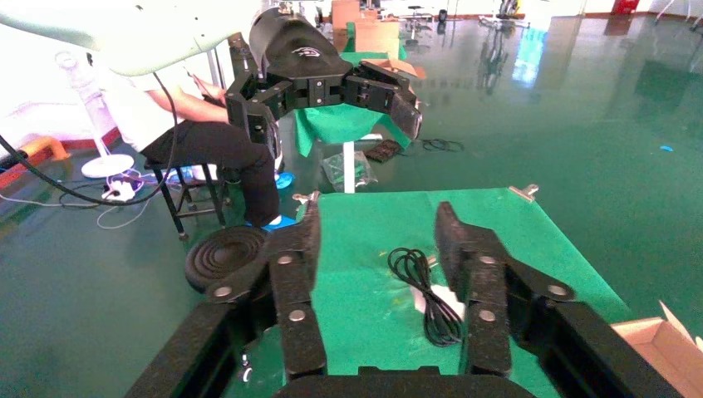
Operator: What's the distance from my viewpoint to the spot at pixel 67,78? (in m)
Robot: Looks like 2.371 meters.
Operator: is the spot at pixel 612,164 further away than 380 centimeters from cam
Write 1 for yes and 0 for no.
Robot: 0
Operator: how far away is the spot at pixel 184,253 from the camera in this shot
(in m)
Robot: I'd estimate 1.812 meters.
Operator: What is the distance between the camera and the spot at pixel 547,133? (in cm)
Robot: Maybe 306.6 centimeters.
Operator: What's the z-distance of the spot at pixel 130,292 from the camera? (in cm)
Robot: The spot at pixel 130,292 sits about 159.6 centimeters away.
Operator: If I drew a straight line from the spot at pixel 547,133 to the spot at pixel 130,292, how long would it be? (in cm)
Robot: Straight line: 317.9 centimeters.
